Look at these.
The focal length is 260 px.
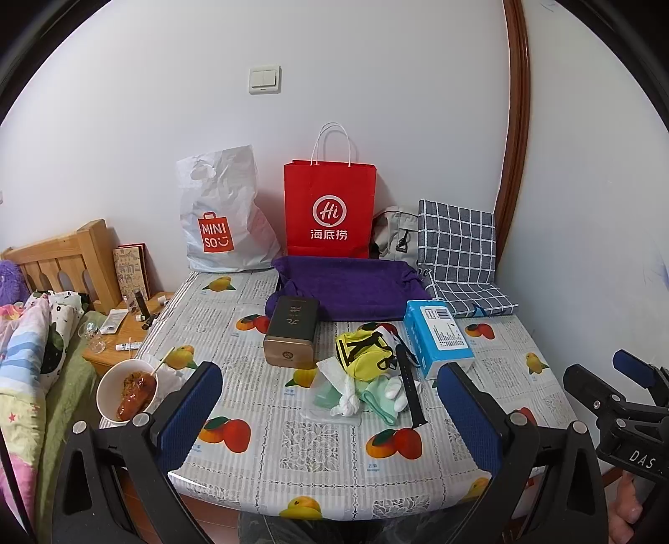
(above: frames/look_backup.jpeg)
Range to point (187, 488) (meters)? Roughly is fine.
~0.22 meters

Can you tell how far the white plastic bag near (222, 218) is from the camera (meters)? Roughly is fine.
~0.53 meters

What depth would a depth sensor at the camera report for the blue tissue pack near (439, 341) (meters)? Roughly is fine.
~0.41 meters

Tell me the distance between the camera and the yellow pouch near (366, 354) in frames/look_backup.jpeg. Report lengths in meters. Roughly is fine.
~0.35 meters

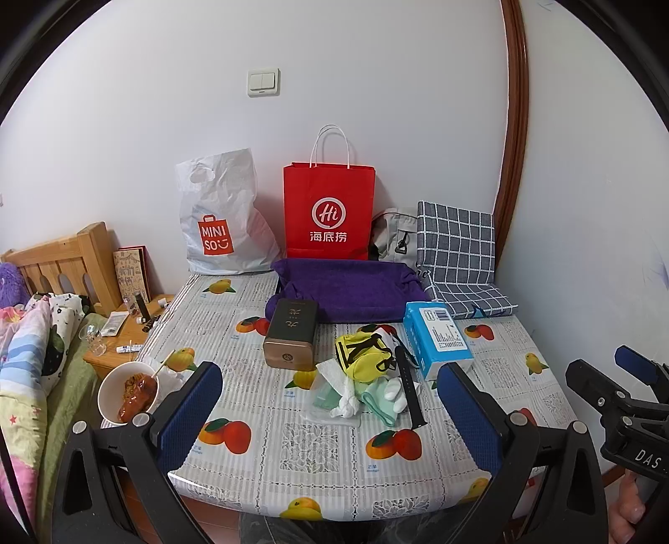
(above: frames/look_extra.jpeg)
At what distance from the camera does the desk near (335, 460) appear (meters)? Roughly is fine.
~0.29 meters

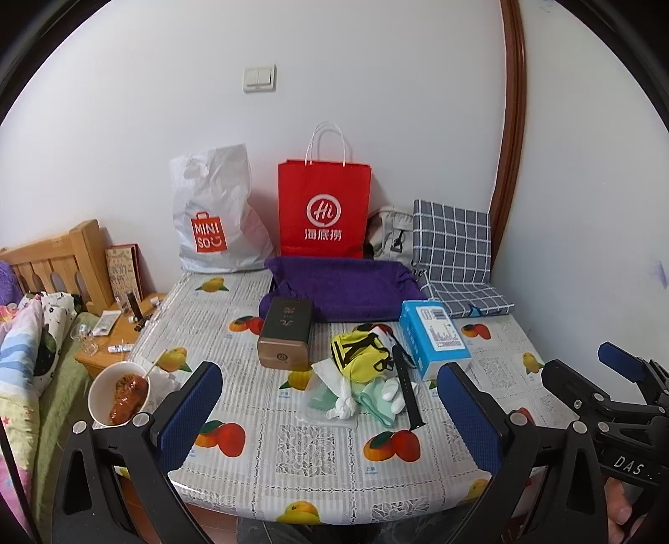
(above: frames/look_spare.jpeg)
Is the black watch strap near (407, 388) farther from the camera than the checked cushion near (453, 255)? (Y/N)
N

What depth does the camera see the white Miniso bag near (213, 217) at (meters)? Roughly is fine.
~0.52 meters

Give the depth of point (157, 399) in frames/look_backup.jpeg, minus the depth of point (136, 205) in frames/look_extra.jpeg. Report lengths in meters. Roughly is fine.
-0.39 meters

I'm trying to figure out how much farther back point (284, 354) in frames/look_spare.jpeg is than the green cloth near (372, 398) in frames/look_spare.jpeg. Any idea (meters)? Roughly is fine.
~0.05 meters

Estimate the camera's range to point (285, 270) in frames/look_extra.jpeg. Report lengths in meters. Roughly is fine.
~0.63 meters

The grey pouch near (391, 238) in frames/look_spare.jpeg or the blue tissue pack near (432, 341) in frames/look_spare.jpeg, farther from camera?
the grey pouch

